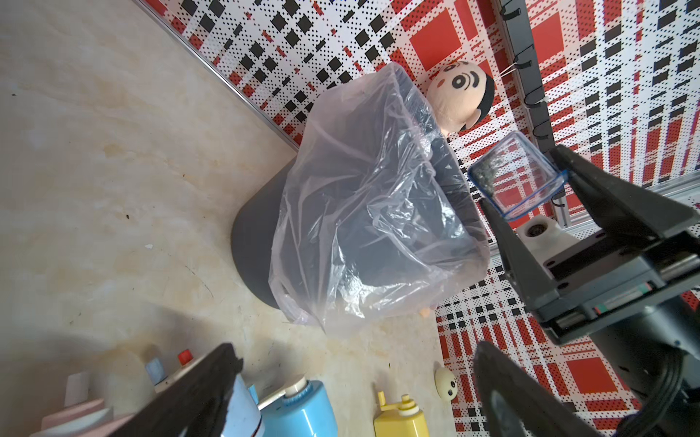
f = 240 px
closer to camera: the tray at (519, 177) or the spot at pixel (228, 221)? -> tray at (519, 177)
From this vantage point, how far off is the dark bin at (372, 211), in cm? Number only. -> 18.6
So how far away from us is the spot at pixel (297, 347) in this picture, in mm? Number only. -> 370
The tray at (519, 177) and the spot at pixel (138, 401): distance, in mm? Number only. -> 373
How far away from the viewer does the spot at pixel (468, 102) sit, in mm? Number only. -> 404
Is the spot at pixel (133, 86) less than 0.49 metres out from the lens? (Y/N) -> Y.
